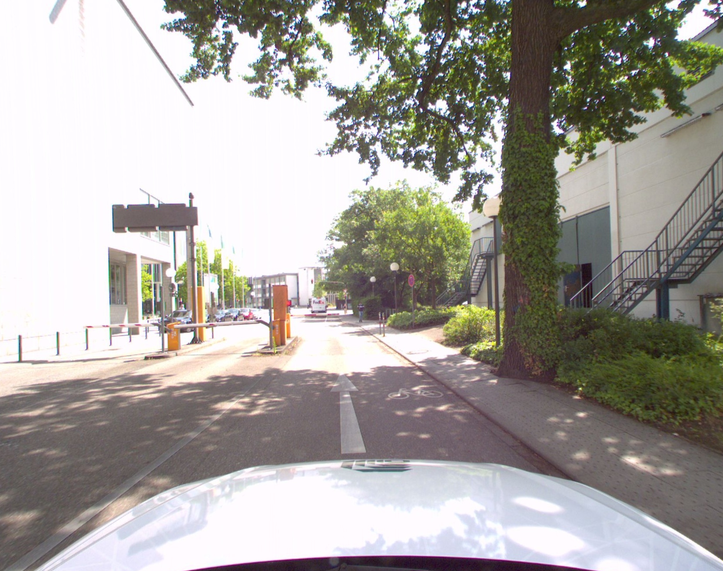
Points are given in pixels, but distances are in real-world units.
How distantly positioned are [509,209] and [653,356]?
10.9 ft

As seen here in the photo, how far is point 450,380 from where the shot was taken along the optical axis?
24.9 feet

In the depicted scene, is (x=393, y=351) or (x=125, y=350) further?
(x=125, y=350)

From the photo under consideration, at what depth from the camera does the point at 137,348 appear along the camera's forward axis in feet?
54.3

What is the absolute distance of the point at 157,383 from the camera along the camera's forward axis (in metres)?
8.08

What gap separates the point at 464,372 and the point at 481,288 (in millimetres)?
22317

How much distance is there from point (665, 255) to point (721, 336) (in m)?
6.68

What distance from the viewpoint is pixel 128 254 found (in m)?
25.5

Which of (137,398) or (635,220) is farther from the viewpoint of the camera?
(635,220)

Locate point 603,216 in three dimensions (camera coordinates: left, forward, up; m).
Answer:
(-9.58, 16.55, 2.69)

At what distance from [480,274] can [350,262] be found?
2136cm

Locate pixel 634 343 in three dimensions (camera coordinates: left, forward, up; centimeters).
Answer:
(-448, 680, -95)

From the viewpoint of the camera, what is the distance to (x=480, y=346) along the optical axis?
10.8 metres

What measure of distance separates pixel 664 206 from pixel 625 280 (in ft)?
9.42

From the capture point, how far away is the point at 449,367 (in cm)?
918

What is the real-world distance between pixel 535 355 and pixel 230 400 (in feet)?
16.7

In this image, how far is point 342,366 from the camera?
1001cm

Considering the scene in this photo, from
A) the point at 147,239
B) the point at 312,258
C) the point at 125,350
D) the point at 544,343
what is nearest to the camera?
the point at 544,343

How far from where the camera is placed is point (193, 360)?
37.8 feet

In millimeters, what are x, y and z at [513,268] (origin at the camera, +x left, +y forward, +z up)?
(-2661, 7336, 290)

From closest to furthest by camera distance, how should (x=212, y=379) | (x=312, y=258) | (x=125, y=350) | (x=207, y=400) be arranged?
(x=207, y=400) → (x=212, y=379) → (x=125, y=350) → (x=312, y=258)

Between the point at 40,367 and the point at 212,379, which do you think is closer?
the point at 212,379

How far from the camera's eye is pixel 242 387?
7630mm
